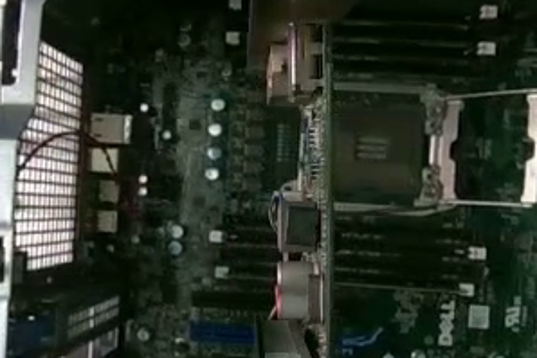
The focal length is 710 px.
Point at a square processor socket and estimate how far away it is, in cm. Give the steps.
Position in the image: (377, 141)
Endpoints: (379, 105), (379, 204)
Apparent span = 204 - 105 = 99 px
True span ~ 5.8 cm
Depth = focal length * true span / apparent span = 710 * 5.8 / 99 = 41.6 cm
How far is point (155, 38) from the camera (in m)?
0.431
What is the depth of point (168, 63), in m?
0.430
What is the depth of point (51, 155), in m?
0.355
